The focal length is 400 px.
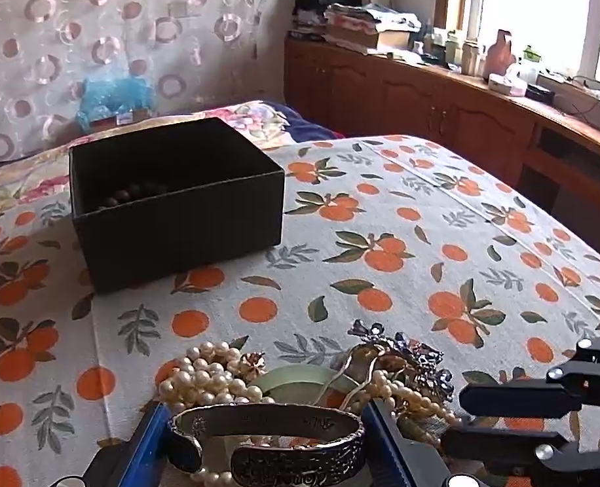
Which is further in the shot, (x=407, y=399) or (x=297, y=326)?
(x=297, y=326)

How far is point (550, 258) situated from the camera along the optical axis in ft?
1.004

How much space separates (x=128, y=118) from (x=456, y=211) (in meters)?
1.734

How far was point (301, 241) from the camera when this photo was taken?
0.935ft

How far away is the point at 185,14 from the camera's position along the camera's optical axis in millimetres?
1763

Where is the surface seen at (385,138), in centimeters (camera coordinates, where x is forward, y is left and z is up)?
(48.2, -10.6, 13.2)

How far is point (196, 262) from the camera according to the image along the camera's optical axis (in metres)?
0.247

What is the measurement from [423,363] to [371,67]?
1744 millimetres

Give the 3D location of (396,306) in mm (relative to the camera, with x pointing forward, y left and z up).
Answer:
(237, -59, -37)

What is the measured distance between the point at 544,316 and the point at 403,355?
0.136m

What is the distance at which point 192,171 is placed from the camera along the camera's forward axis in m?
0.335

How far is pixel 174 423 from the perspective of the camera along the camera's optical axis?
0.102 metres

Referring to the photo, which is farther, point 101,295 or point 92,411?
point 101,295

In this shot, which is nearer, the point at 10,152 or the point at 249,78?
the point at 10,152

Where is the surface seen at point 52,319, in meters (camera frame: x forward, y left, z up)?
(0.203, 0.146, -0.041)

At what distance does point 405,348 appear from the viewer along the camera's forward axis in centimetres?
18.9

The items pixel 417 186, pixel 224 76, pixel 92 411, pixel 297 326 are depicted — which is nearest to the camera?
pixel 92 411

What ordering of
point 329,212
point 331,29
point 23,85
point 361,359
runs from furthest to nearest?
point 331,29, point 23,85, point 329,212, point 361,359

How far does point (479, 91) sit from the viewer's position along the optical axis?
4.141ft

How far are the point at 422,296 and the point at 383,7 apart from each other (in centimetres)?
198.7

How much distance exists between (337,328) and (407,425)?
0.228 feet

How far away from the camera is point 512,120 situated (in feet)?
3.888

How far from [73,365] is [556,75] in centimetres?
185.0
